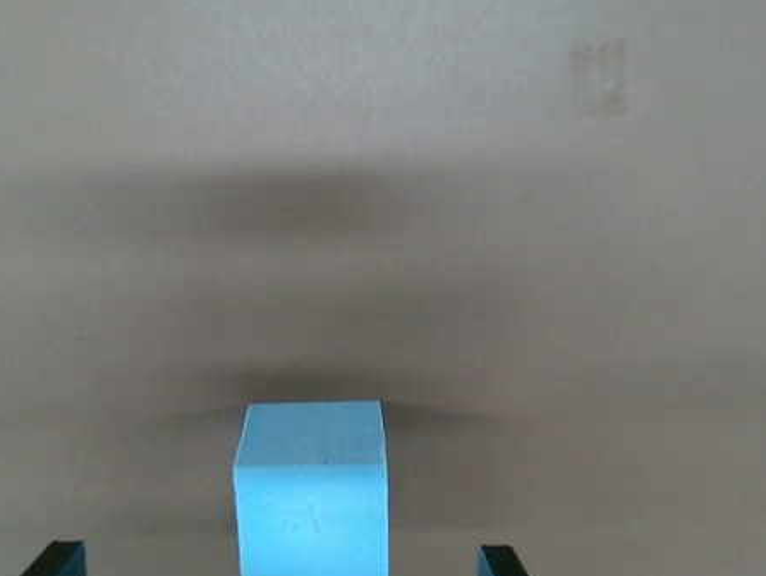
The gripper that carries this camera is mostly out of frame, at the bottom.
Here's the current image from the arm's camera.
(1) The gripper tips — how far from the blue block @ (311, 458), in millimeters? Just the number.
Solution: 83
